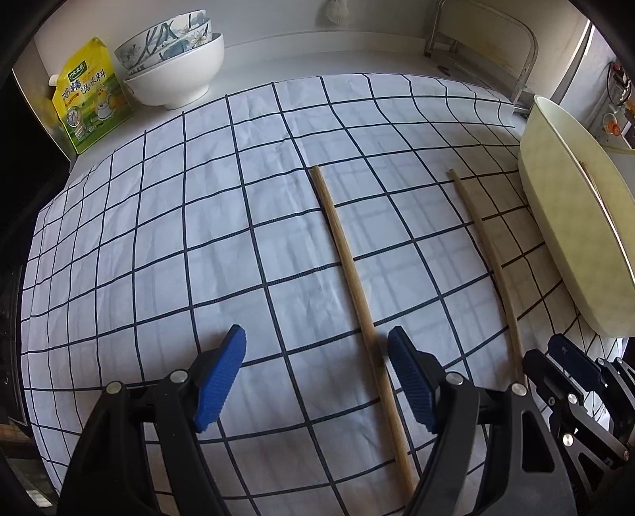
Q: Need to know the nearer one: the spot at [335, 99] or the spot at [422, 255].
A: the spot at [422, 255]
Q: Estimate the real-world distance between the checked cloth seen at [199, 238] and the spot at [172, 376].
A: roughly 3.9 inches
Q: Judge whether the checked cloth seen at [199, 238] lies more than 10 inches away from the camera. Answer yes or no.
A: no
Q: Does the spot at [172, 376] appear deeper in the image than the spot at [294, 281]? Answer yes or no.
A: no
